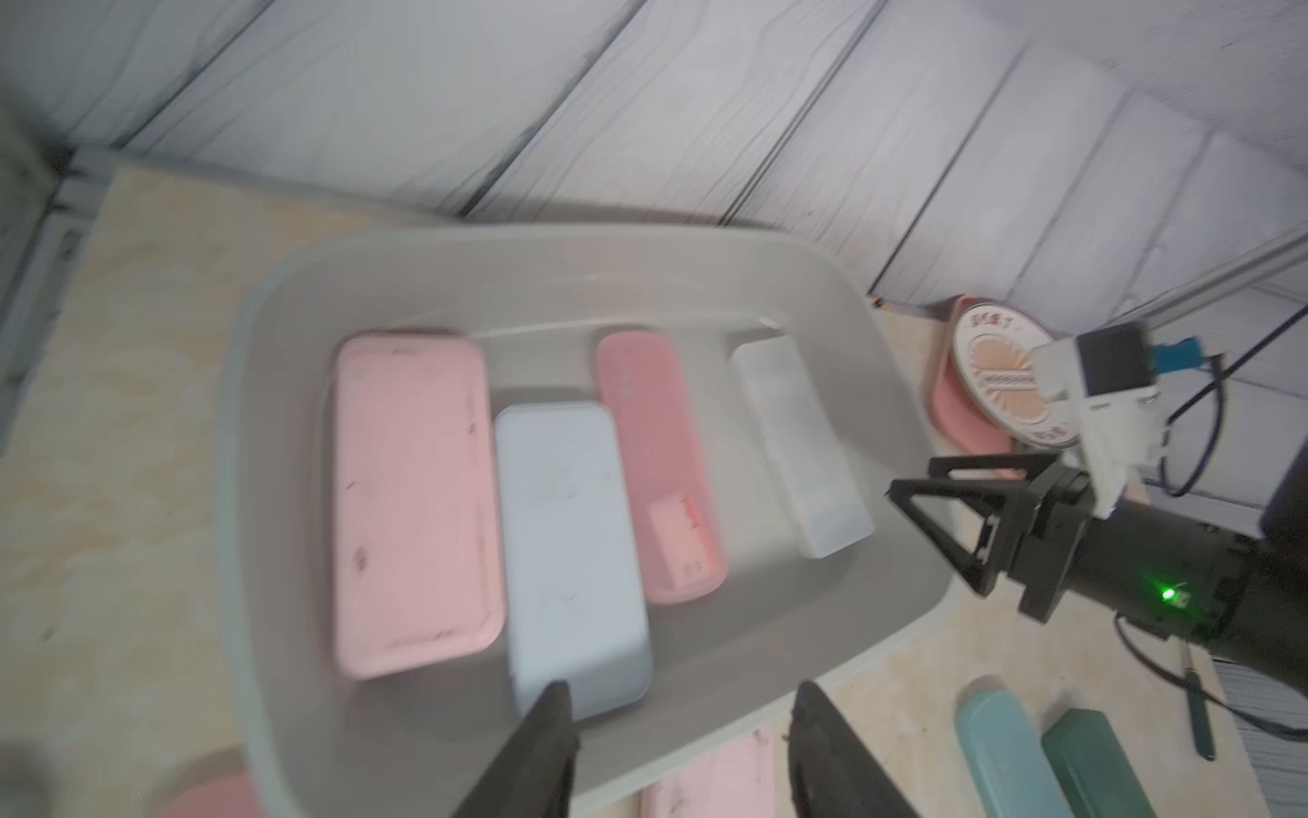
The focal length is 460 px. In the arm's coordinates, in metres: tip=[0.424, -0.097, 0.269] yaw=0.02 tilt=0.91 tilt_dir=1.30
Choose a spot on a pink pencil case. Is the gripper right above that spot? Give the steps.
Pink pencil case: at (419, 577)
Where the gripper would land: (543, 647)
Gap right in the image ≈ -0.076 m
Gap up in the image ≈ 0.038 m
Image right, in the arm's axes = (cos(yaw), sin(yaw)) = (cos(0.02), sin(0.02)) = (1.000, 0.020)
Image up, in the arm's axes = (-sin(yaw), cos(yaw)) = (-0.020, 1.000)
Move = gap right × image right + gap up × image up = -0.076 × (1.000, 0.020) + 0.038 × (-0.020, 1.000) = (-0.077, 0.036) m
Target = tip + move = (0.424, -0.097) + (-0.077, 0.036) = (0.347, -0.061) m
Length of the move = √((-0.077)² + 0.036²) = 0.085 m
Lined up (within 0.02 m)? 0.085 ≥ 0.02, so no
